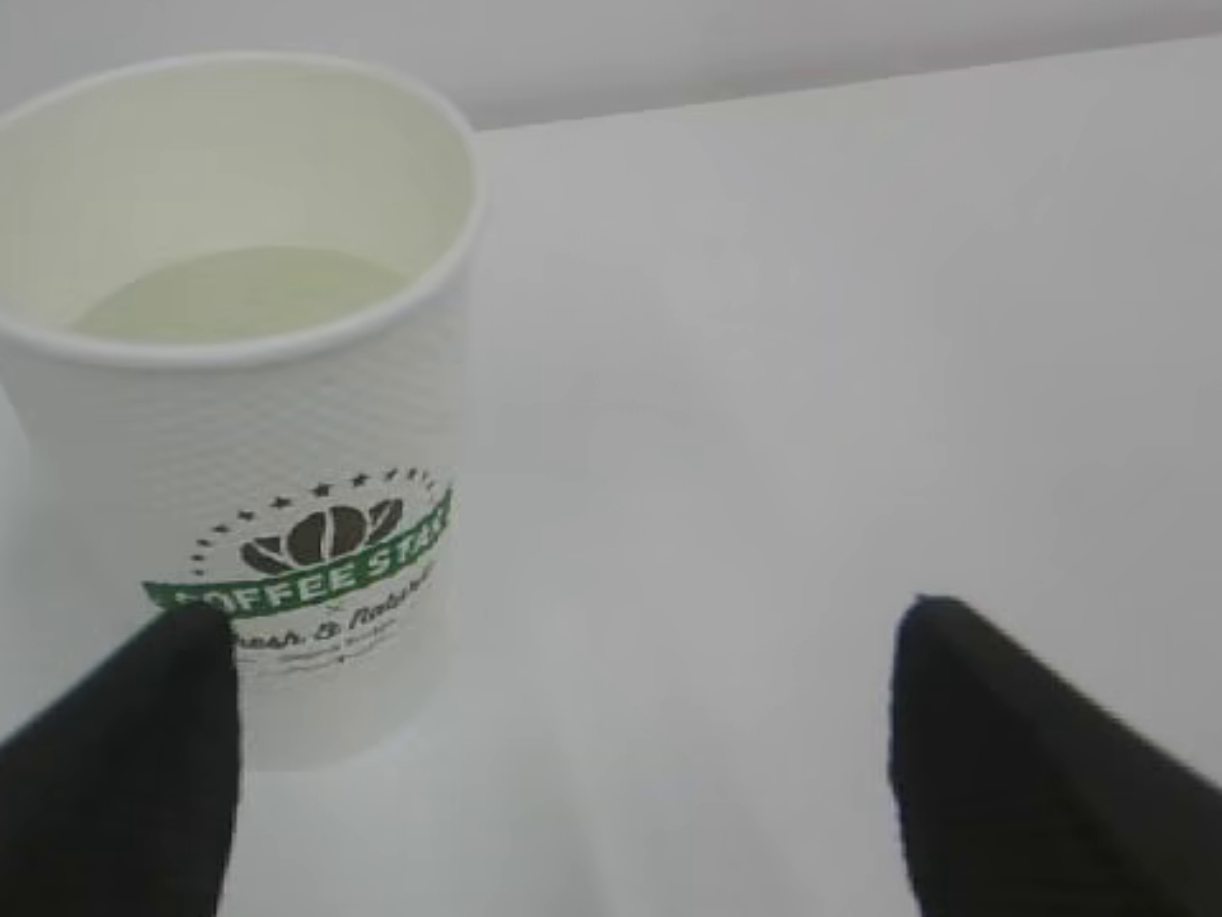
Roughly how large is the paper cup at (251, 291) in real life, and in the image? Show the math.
Real size: about 11.3 cm
Edges: (122, 72), (442, 614)
Size in pixels = sqrt((442 - 122)^2 + (614 - 72)^2) = 629 px
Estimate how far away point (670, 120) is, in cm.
43.6
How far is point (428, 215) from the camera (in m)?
0.21
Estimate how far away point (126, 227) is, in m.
0.23
